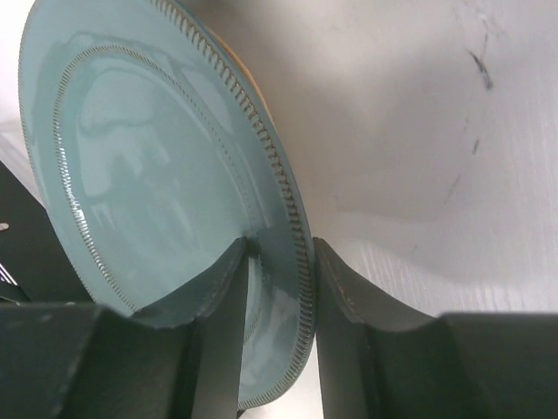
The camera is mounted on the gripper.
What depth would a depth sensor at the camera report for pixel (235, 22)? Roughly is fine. ~151mm
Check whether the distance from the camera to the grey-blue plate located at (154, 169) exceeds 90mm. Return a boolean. true
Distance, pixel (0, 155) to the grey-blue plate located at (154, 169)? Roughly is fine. ~299mm
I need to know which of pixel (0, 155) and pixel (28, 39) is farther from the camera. pixel (0, 155)
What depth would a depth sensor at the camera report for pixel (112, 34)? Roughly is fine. ~150mm
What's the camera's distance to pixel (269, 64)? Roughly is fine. ~149mm
